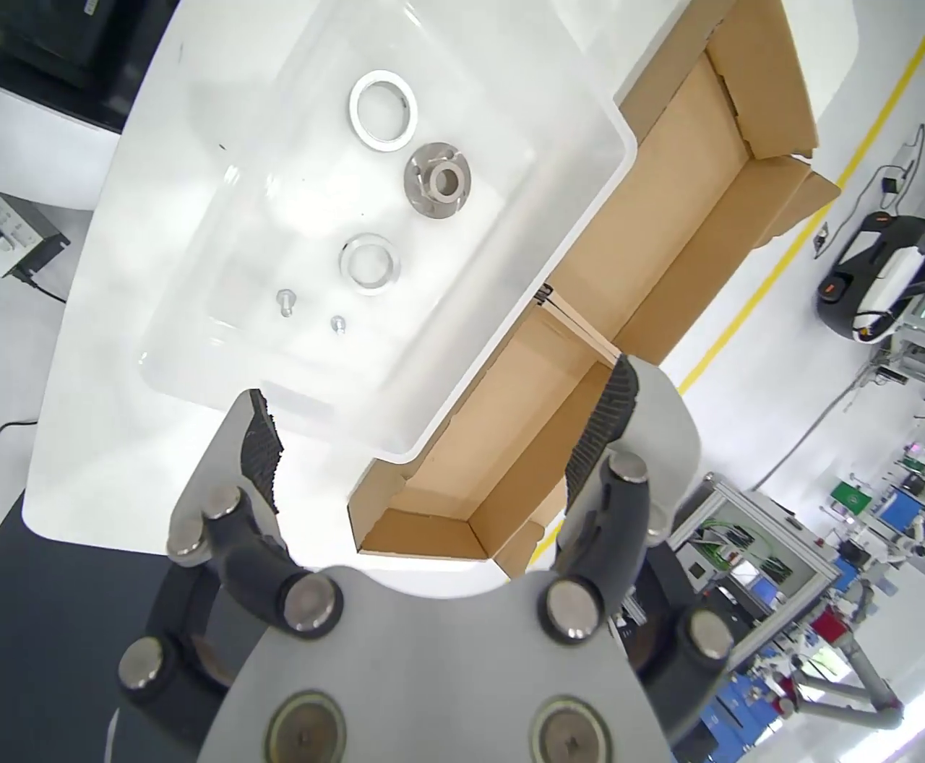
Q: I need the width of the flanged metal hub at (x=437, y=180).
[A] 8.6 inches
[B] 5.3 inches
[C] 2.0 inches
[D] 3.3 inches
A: [C]
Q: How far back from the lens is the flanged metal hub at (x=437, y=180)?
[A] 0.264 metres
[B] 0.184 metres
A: [A]
